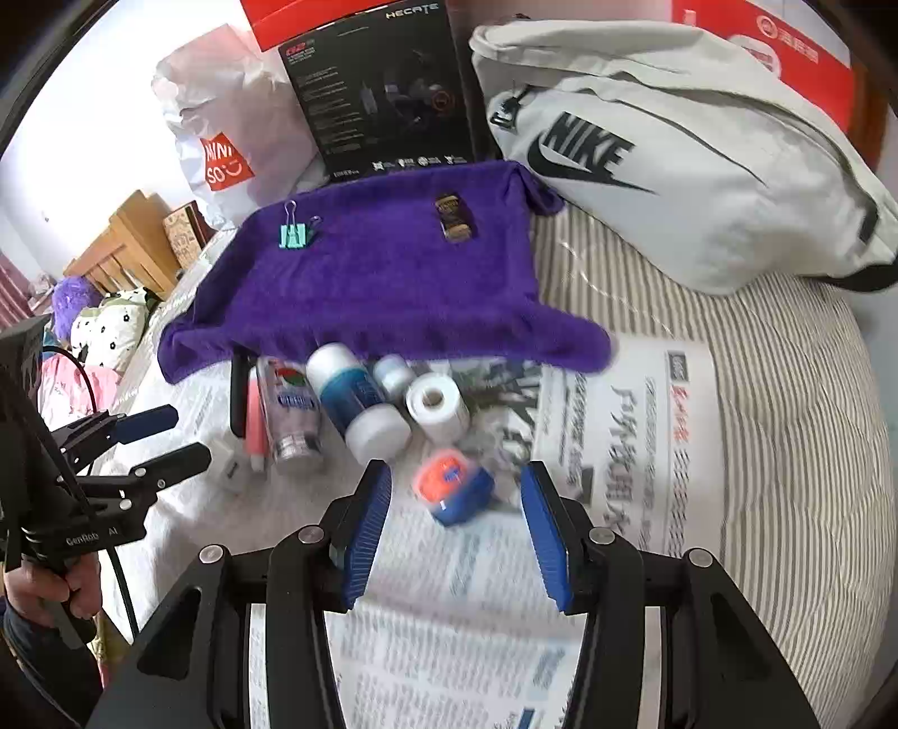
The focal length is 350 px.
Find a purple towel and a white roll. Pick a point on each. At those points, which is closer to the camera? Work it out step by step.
Purple towel: pixel (381, 282), depth ≈ 27.5 cm
White roll: pixel (438, 408), depth ≈ 18.3 cm
Compare the depths: 18.3 < 27.5
Closer: white roll
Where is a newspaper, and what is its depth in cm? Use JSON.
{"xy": [453, 638], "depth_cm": 13.2}
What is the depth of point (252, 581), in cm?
6.2
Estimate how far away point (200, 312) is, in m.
0.282
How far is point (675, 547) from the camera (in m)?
0.143
